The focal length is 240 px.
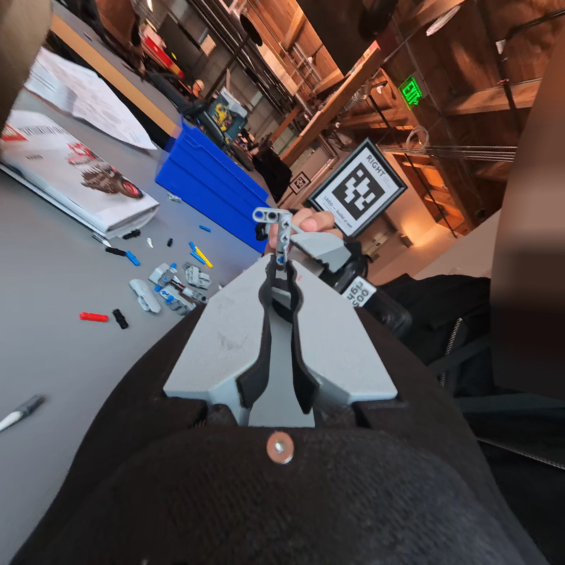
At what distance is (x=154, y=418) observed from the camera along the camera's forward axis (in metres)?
0.058

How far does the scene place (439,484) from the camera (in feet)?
0.147

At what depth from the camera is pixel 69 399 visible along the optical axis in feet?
0.412

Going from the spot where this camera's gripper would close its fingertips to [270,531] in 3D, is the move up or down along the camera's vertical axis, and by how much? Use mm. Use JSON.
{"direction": "down", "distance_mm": 56}

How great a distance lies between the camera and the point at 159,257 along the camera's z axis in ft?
0.892

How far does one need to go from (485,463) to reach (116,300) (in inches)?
8.91

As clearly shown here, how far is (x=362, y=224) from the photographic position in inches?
36.76

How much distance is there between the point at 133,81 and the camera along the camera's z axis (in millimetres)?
567

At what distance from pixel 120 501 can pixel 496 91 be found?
4.545 m

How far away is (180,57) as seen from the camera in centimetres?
494.2

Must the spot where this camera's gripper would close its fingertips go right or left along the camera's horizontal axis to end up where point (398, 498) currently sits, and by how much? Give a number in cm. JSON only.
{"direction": "right", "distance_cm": 2.1}

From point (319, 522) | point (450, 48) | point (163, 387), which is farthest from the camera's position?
point (450, 48)

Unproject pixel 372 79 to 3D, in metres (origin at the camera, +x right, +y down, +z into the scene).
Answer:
(1.472, -3.307, 3.869)

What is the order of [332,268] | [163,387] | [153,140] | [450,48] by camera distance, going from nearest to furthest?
[163,387] → [332,268] → [153,140] → [450,48]

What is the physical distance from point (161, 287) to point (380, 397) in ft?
0.733

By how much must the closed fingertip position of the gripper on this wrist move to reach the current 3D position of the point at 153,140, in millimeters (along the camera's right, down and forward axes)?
(-330, -347, 454)

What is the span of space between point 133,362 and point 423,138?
4.976 meters

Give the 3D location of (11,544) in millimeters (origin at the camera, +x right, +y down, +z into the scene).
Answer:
(-98, 94, 86)

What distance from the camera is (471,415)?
277 millimetres

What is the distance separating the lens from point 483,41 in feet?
8.816

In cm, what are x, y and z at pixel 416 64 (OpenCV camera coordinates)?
(182.3, -296.6, 321.7)

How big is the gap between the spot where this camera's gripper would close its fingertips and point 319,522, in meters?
0.125

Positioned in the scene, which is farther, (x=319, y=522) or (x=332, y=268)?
(x=332, y=268)

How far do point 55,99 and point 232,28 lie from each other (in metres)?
6.760

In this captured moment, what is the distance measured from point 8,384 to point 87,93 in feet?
1.929

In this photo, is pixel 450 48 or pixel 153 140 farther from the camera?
pixel 450 48

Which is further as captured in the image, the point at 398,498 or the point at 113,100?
the point at 113,100
